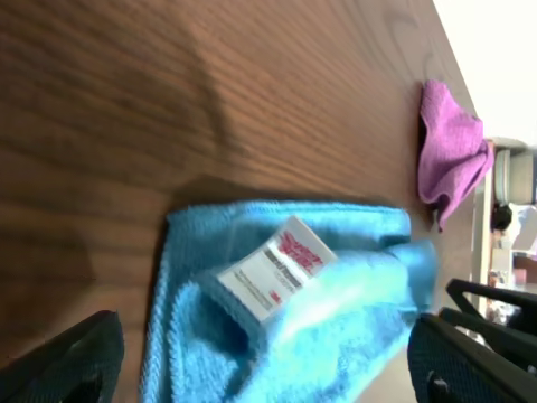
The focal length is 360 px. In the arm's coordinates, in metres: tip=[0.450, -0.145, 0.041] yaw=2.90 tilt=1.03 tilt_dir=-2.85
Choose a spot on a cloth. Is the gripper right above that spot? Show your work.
Cloth: at (282, 325)
Spot straight below the gripper: (140, 299)
Offset right in the picture ~ 0.022 m
Offset up in the picture ~ -0.006 m
Picture right, in the arm's axes = (cos(yaw), sin(yaw)) = (cos(2.90), sin(2.90)) = (-0.971, 0.239)
Picture up, in the arm's axes = (-sin(yaw), cos(yaw)) = (-0.239, -0.971)
Move = offset right * picture right + offset up * picture up = 0.022 * (-0.971, 0.239) + (-0.006) * (-0.239, -0.971) = (-0.020, 0.011) m
Target = tip + move = (0.450, -0.145) + (-0.020, 0.011) = (0.430, -0.134) m
Length of the move = sqrt((-0.020)**2 + 0.011**2) = 0.023 m
Lined up (within 0.02 m)? 0.023 >= 0.02, so no
